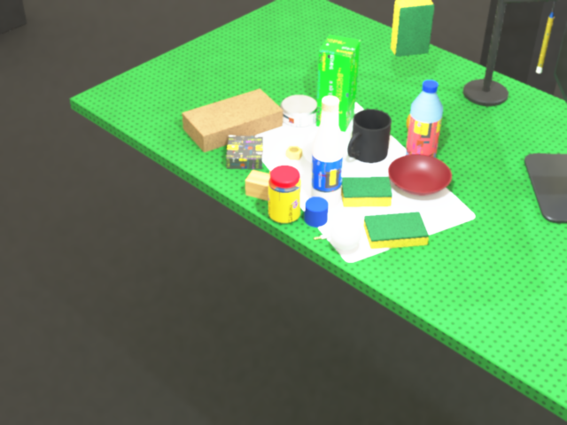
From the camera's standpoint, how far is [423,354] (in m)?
2.493

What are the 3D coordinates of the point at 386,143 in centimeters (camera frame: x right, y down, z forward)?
(21.4, -14.2, 181.6)

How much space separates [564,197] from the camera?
173.4 cm

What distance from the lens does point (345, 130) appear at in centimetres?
191.4

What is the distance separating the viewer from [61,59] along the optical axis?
12.240 ft

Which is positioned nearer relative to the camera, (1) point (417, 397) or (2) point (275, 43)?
(2) point (275, 43)

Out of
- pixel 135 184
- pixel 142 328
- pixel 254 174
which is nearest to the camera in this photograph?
pixel 254 174

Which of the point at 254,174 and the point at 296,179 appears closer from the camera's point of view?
the point at 296,179

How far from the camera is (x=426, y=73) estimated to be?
6.931 ft

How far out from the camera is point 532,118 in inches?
77.46

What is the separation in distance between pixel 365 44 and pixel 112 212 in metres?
1.162

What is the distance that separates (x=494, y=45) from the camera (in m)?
1.946

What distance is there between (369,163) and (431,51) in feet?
1.662

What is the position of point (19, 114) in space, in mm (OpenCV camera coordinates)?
(-1029, -381, 3407)

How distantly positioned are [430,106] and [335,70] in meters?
0.219

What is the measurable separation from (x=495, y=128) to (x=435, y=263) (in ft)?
1.559

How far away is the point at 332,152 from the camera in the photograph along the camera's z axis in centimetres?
162.8

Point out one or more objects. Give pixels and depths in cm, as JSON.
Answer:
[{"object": "bowl", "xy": [419, 173], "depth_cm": 179.8}, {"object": "mug", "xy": [369, 140], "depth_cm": 179.2}]
